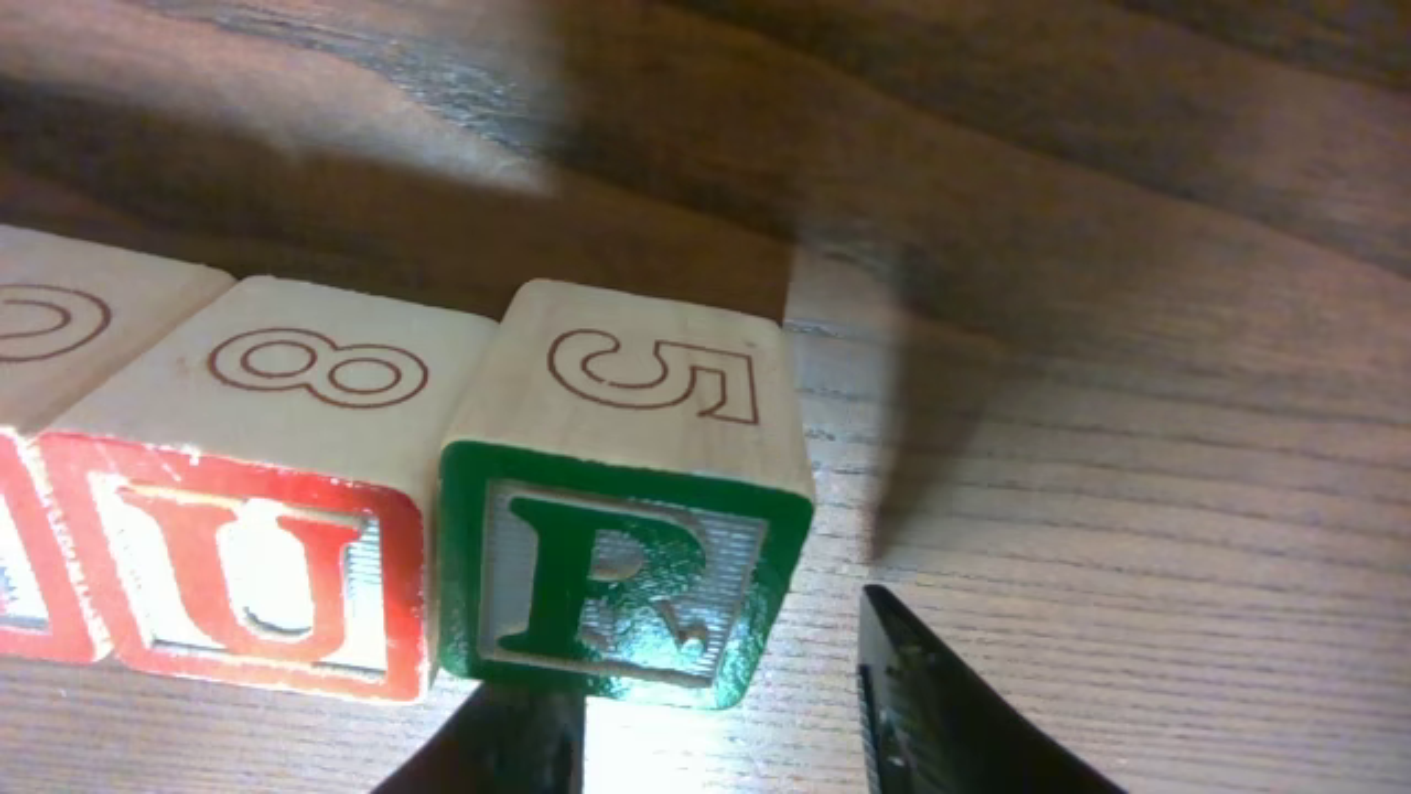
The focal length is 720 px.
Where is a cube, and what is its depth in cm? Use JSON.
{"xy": [629, 481], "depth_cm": 5.6}
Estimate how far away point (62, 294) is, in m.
0.068
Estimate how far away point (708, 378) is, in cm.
6.7
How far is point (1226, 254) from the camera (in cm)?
7.7
